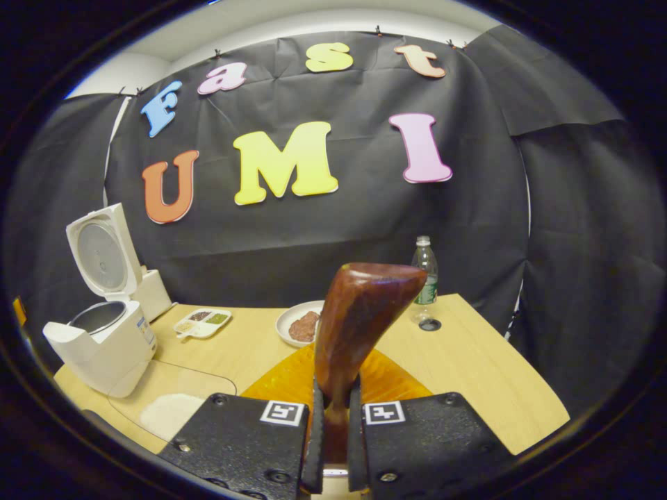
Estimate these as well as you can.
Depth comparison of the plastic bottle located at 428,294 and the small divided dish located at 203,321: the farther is the small divided dish.
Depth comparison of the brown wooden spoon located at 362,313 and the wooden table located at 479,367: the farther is the wooden table.
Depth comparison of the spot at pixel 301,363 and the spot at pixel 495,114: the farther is the spot at pixel 495,114.
